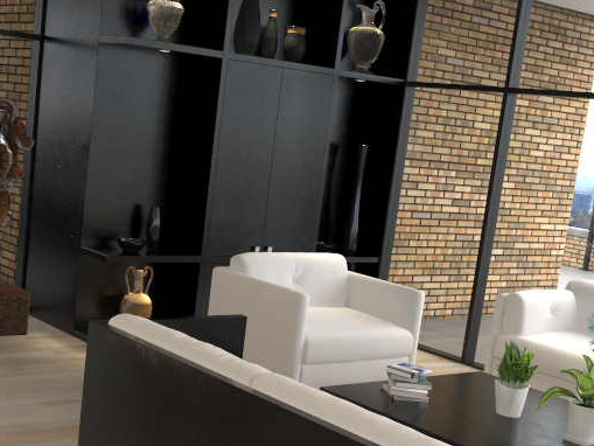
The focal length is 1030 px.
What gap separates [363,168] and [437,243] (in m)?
0.85

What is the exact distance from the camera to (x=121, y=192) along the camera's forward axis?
7.17 metres

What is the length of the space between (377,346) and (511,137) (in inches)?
93.8

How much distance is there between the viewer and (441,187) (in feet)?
26.5

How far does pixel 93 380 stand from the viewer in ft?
13.7

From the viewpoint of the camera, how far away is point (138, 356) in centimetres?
392

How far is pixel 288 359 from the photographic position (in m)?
5.59

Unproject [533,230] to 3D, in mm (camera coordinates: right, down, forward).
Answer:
(1665, 62, 7437)

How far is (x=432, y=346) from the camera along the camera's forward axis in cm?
809

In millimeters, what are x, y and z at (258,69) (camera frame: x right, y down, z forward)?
(-276, -1072, 7355)

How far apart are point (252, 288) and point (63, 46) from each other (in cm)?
255

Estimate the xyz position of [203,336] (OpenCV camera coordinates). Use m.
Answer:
(-0.42, 0.51, 4.56)

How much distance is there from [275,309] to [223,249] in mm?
1780

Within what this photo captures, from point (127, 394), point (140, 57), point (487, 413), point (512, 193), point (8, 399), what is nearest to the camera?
point (127, 394)

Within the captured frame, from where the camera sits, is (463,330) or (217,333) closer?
(217,333)

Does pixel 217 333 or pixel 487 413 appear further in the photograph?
pixel 487 413

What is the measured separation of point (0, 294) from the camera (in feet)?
22.2

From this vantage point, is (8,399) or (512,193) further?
(512,193)

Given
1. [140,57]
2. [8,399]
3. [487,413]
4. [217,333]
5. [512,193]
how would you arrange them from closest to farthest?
[217,333]
[487,413]
[8,399]
[140,57]
[512,193]

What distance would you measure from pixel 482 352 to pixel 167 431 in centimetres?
438

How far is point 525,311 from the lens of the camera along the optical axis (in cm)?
635

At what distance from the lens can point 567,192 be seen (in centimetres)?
725

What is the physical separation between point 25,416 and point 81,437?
1068mm
